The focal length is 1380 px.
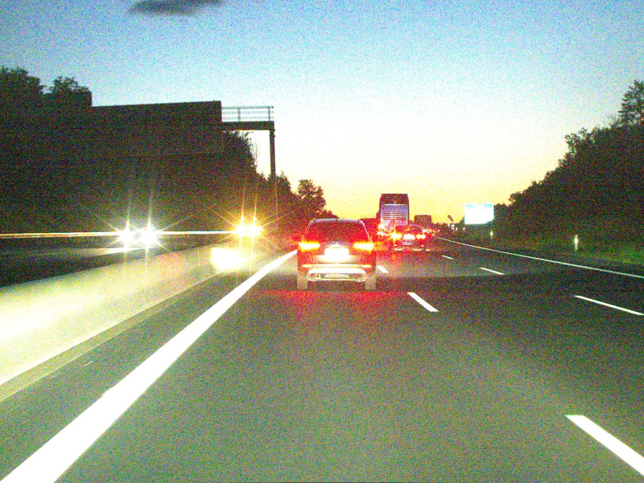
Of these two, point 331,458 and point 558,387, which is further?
point 558,387

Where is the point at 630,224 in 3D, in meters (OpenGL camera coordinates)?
(17.65, 0.98, -78.89)

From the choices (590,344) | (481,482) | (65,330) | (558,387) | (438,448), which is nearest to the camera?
(481,482)

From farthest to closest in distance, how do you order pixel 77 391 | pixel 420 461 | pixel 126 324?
pixel 126 324, pixel 77 391, pixel 420 461

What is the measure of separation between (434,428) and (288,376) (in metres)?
3.62

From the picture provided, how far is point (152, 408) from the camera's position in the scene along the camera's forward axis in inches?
446

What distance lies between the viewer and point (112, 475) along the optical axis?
8366mm

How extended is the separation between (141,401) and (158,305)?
11448 millimetres

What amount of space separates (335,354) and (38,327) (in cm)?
369

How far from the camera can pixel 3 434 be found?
980 centimetres

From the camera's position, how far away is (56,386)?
41.5 ft

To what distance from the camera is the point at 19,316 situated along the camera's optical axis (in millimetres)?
13634

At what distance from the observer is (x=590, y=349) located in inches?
674

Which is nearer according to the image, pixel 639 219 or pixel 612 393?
pixel 612 393

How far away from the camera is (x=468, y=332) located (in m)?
19.5

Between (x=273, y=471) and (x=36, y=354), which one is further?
(x=36, y=354)

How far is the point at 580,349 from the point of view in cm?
1738

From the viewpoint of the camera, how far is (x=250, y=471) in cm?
861

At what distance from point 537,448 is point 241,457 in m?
2.08

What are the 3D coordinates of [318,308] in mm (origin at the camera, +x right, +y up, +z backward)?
(-58, -1188, -24696)

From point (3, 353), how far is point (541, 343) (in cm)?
776

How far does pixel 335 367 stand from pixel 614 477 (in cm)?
643

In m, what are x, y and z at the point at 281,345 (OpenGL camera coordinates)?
(-0.51, -1.29, -17.20)
